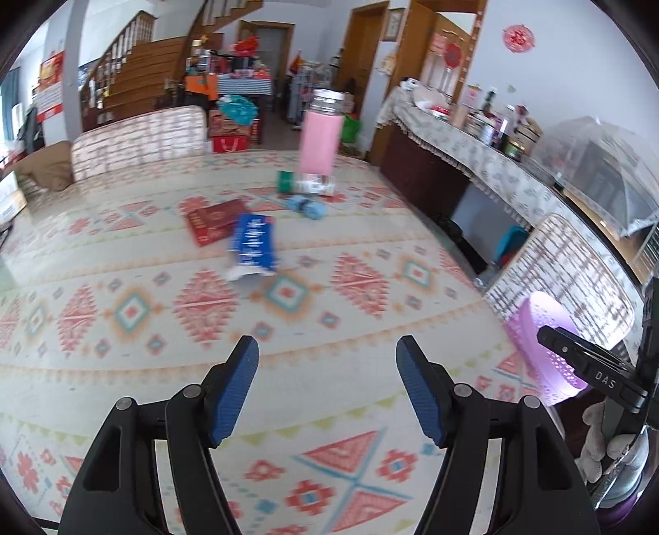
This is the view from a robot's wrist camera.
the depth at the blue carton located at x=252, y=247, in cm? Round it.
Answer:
27 cm
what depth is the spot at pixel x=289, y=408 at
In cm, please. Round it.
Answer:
19 cm
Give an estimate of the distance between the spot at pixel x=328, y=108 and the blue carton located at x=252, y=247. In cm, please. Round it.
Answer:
29 cm
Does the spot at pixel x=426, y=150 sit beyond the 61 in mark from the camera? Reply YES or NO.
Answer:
NO
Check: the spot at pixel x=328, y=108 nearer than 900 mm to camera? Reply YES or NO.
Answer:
YES
